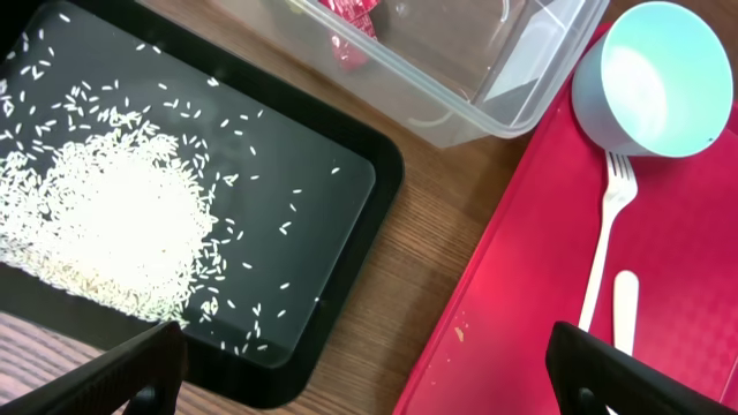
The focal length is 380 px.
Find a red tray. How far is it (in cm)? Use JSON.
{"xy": [692, 323], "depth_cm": 33.3}
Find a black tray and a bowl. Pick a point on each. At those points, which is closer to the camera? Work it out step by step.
Black tray: at (336, 232), depth: about 27.3 cm
Bowl: at (652, 74), depth: about 32.9 cm
Compare the depths: 27.3 < 32.9
Answer: black tray
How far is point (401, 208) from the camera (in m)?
0.287
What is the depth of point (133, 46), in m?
0.250
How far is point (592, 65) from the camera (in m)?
0.280
